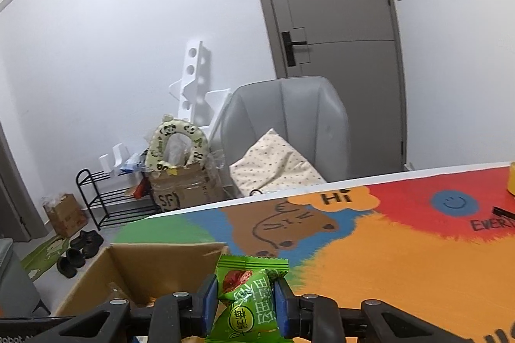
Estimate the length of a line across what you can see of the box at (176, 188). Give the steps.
Real size ~ 45.5 cm
Endpoints: (153, 193), (219, 179)
Apparent size = sqrt((219 - 153)**2 + (193 - 179)**2) = 67 px
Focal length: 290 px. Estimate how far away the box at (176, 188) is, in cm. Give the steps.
Distance from the camera = focal length * real size / apparent size = 290 * 45.5 / 67 = 196.9 cm
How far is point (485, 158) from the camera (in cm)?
93.4
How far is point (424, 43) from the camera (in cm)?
119.7
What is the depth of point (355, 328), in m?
0.09
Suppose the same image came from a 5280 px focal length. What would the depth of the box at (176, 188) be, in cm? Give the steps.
Distance from the camera = focal length * real size / apparent size = 5280 * 45.5 / 67 = 3585.7 cm
